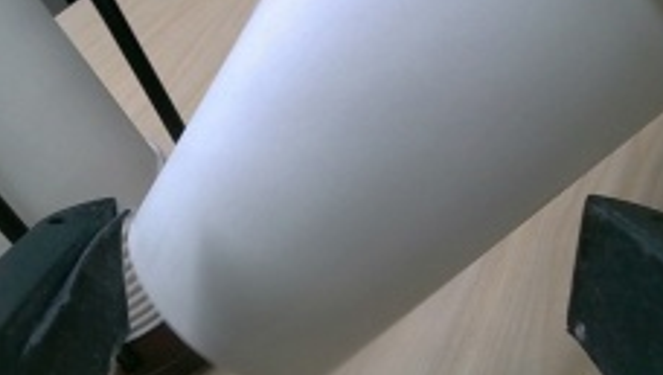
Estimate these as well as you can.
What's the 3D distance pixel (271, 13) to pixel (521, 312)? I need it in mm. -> 142 mm
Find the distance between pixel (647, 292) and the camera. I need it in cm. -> 8.6 cm
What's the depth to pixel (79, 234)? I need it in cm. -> 8.5 cm
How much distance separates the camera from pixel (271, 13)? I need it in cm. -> 10.9 cm
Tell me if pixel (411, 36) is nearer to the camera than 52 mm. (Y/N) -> N
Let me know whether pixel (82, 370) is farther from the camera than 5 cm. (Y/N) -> Y
